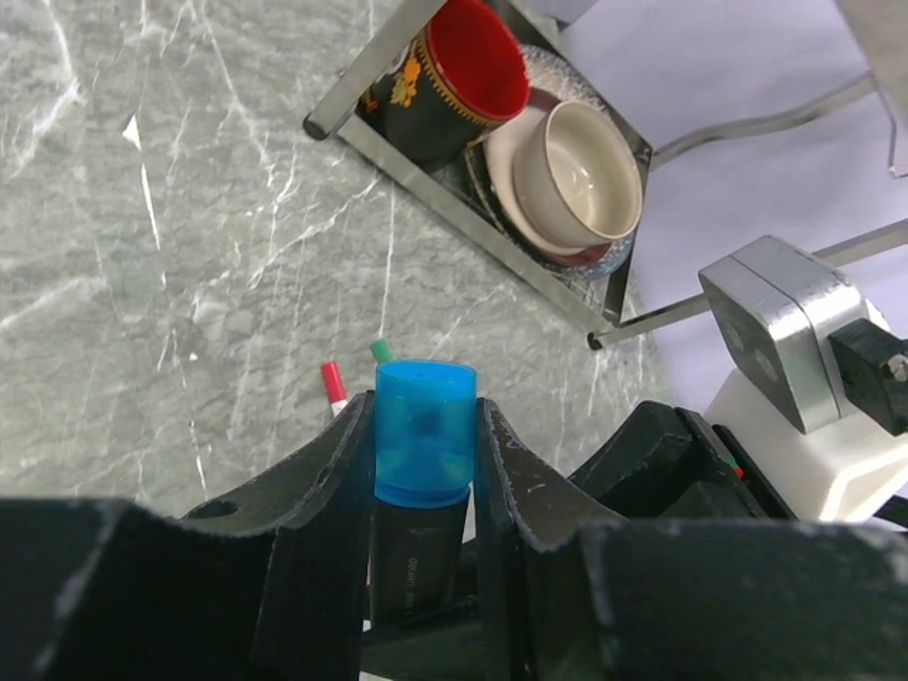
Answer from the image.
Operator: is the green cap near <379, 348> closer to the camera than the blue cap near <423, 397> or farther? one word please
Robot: farther
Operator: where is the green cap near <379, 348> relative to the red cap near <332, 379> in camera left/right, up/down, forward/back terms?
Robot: 3.0 centimetres to the right, 2.3 centimetres up, 3.9 centimetres forward
